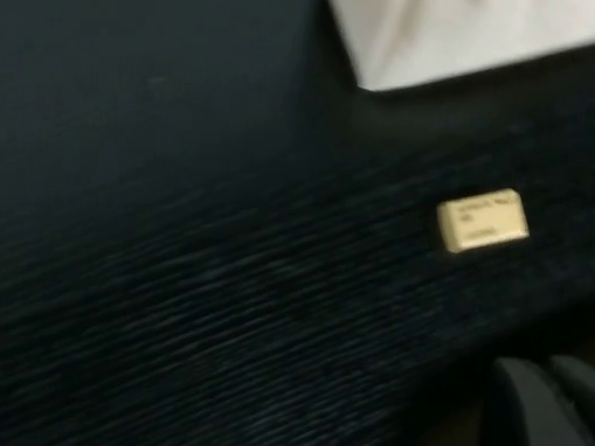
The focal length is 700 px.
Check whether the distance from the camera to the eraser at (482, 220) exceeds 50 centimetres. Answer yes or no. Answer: No
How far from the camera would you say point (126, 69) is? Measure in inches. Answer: 12.9 inches
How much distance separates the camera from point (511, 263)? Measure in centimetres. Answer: 34.1 centimetres
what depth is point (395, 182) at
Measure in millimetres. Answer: 339 millimetres
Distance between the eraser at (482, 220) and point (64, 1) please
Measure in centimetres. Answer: 22.0 centimetres
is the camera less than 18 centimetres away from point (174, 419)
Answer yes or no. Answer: No
